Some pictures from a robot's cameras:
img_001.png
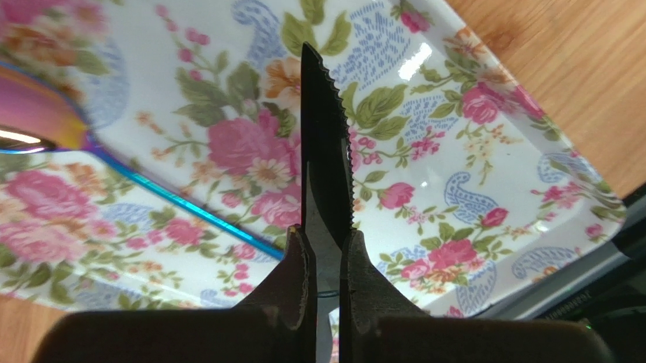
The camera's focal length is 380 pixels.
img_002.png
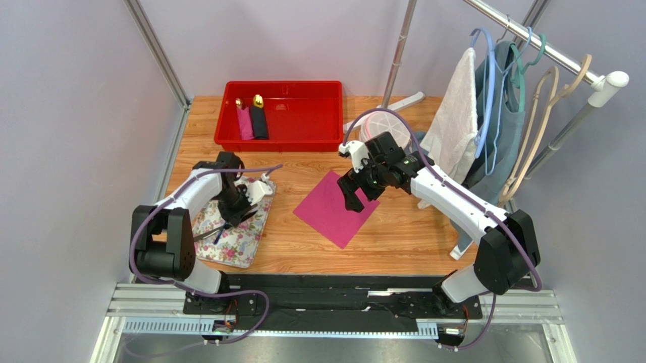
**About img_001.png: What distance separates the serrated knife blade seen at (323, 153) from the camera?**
Around 11.0 cm.

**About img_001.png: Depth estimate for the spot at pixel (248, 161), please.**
Around 15.3 cm.

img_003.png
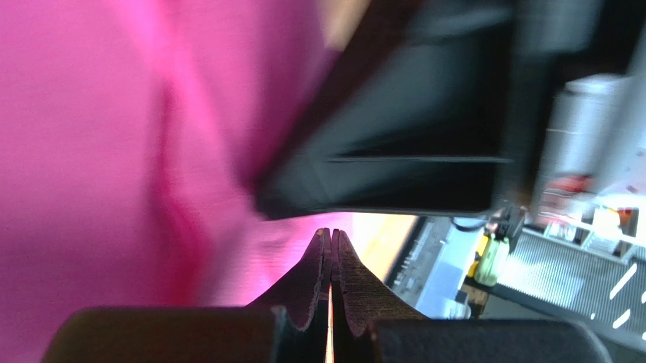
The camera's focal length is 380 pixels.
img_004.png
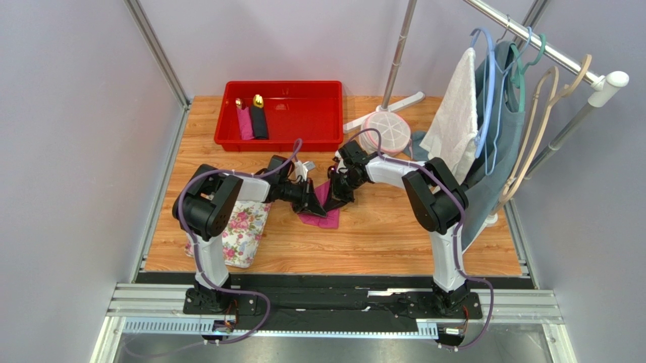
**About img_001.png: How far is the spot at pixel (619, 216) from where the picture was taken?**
Around 16.5 cm.

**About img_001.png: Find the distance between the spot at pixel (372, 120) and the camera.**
Around 14.3 cm.

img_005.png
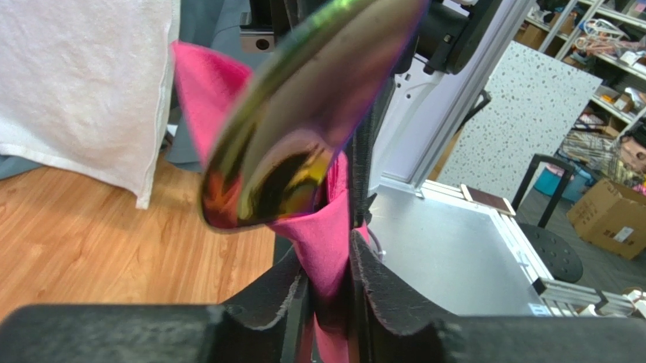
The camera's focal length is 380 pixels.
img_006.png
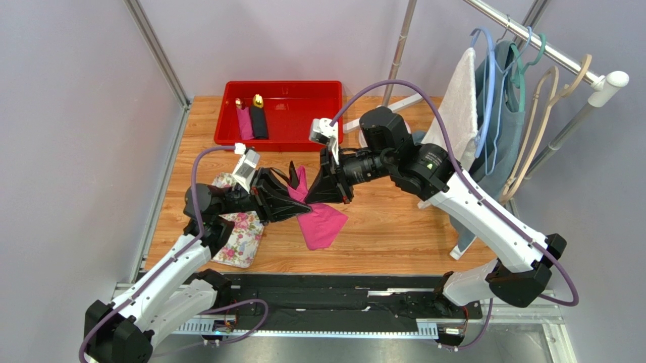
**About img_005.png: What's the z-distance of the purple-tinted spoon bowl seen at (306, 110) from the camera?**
Around 7.0 cm.

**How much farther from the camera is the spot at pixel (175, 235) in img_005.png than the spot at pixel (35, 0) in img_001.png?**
44.9 cm.

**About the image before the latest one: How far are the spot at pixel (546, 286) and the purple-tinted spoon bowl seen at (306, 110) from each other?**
Around 84.0 cm.

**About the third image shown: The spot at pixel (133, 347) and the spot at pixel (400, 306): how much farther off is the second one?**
Around 4.6 cm.

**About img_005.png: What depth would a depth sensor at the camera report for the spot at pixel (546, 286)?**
Around 74.0 cm.

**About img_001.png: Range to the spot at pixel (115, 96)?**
Around 13.3 cm.

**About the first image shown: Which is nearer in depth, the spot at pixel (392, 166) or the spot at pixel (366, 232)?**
The spot at pixel (392, 166).

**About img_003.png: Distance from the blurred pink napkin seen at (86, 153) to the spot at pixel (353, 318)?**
Around 6.8 cm.

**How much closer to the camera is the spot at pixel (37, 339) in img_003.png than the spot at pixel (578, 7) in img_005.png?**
403.8 cm.

